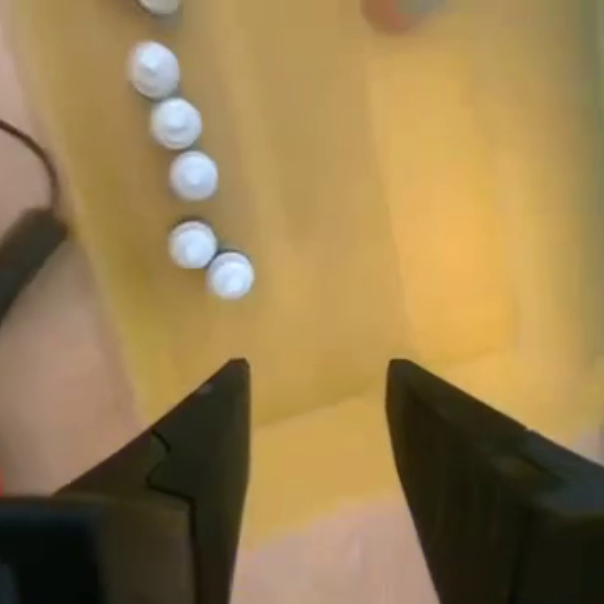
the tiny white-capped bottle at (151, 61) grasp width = 0.016 meters
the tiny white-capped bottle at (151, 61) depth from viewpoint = 0.181 meters
